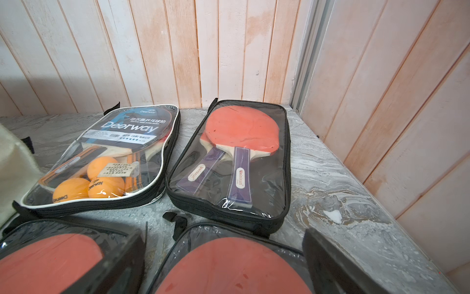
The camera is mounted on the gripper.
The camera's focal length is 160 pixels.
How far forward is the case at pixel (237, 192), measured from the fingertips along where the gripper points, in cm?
10.4

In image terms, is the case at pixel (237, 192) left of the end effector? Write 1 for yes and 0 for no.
0

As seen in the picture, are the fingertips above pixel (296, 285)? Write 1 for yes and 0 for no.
1

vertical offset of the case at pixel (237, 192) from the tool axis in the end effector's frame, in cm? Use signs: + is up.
-5.9

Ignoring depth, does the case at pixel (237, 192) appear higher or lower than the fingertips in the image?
higher

